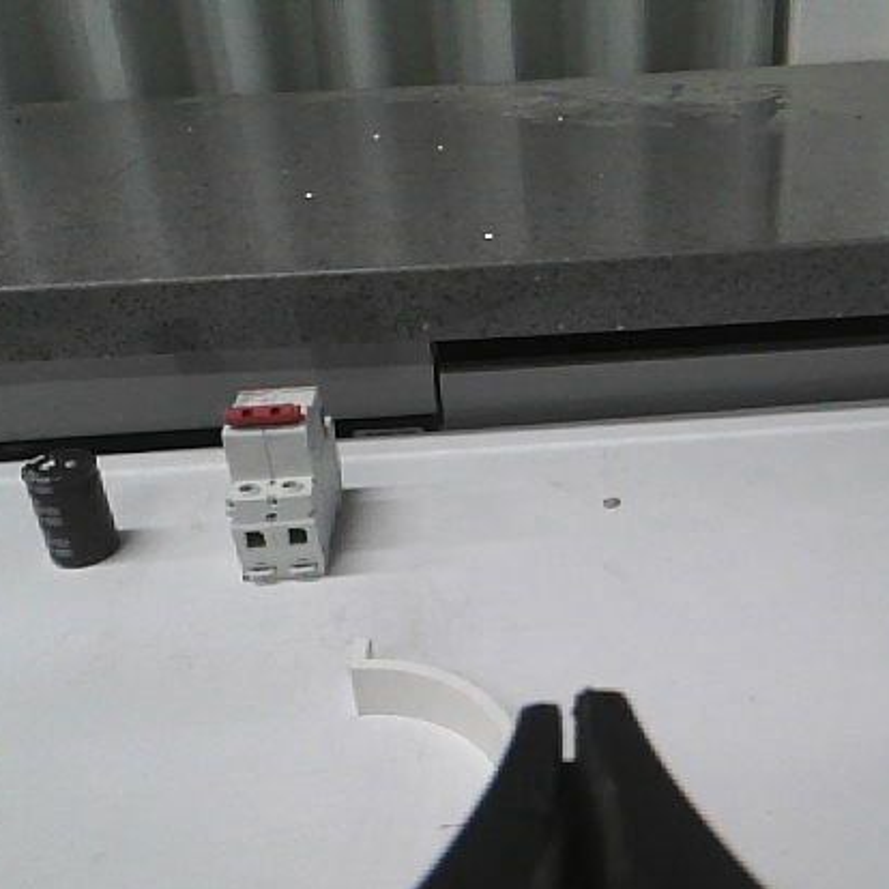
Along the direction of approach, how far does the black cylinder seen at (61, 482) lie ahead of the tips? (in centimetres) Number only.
33
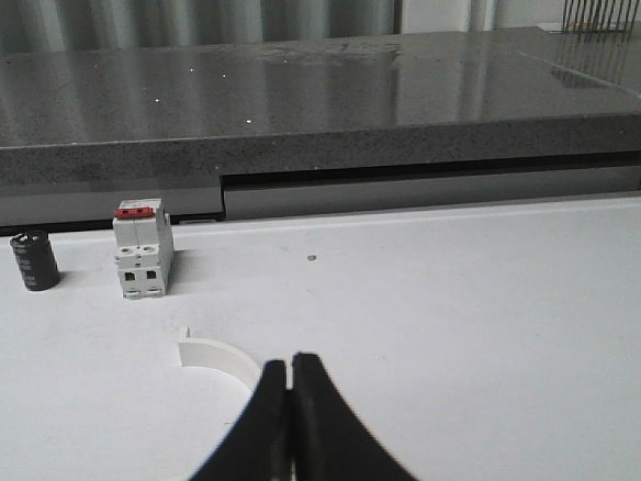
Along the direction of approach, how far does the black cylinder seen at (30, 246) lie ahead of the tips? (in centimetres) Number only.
33
